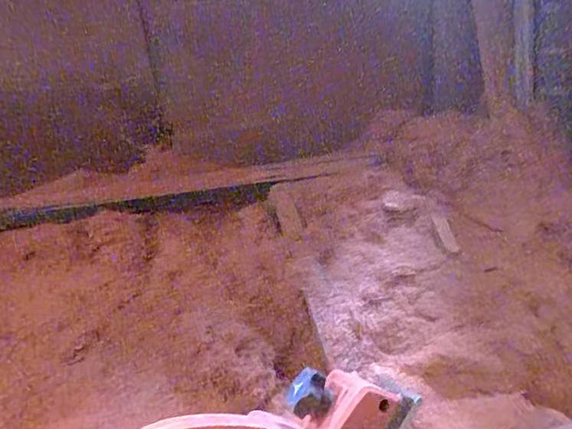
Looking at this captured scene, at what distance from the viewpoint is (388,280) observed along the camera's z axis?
1.146m

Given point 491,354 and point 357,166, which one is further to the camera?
point 357,166

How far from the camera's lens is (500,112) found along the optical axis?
147.9 centimetres

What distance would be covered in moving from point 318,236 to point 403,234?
0.686ft

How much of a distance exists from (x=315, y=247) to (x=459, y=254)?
1.130 feet

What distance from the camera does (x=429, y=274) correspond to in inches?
45.72

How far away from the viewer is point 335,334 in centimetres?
100.0

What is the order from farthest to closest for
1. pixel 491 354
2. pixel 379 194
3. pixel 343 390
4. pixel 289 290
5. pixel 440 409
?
pixel 379 194 > pixel 289 290 > pixel 491 354 > pixel 440 409 > pixel 343 390

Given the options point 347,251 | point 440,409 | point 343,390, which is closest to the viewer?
point 343,390

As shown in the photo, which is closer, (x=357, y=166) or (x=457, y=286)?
(x=457, y=286)

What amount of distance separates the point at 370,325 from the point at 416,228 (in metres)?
0.338

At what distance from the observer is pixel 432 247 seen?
1.237m

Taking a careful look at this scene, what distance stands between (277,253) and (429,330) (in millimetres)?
380

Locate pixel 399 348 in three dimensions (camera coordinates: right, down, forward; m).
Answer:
(0.220, 0.261, 1.006)

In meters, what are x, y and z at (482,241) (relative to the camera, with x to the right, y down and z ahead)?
(0.478, 0.066, 1.263)

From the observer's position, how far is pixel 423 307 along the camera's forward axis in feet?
3.573

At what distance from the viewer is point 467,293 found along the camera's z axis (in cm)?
112.8

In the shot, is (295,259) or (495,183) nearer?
(295,259)

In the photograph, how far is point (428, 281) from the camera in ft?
3.752

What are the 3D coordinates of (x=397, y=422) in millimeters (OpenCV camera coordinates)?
(85, 159, 396)

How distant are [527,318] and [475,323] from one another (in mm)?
130

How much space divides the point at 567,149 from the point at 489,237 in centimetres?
39.3

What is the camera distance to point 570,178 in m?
1.405
